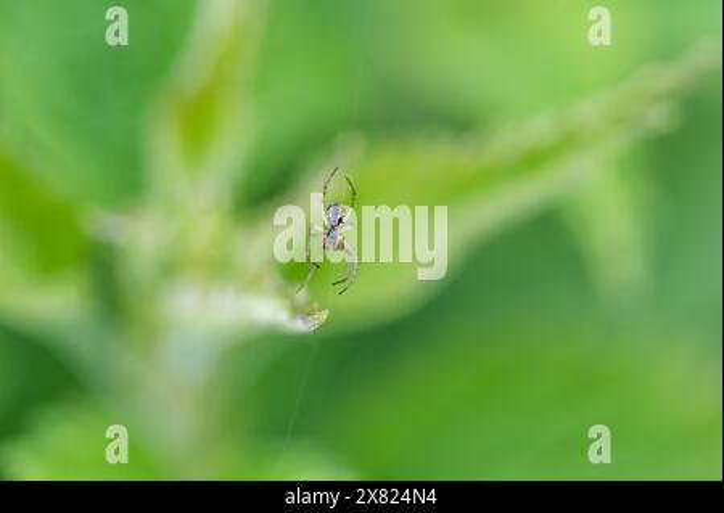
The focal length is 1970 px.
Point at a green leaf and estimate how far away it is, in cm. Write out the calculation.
Pixel: (494, 176)
Opposite edges: (292, 279), (719, 60)
Size in the image = sqrt((719 - 292)^2 + (279 - 60)^2) = 480 px
Real size ≈ 4.7 cm
Distance = focal length * real size / size in the image = 1970 * 4.7 / 480 = 19.3 cm
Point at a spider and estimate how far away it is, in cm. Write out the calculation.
Pixel: (335, 235)
Opposite edges: (337, 168), (340, 295)
Size in the image = sqrt((340 - 337)^2 + (295 - 168)^2) = 127 px
Real size ≈ 1.2 cm
Distance = focal length * real size / size in the image = 1970 * 1.2 / 127 = 18.6 cm
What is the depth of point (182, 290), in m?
0.207
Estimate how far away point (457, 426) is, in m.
0.249
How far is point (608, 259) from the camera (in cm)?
24.9
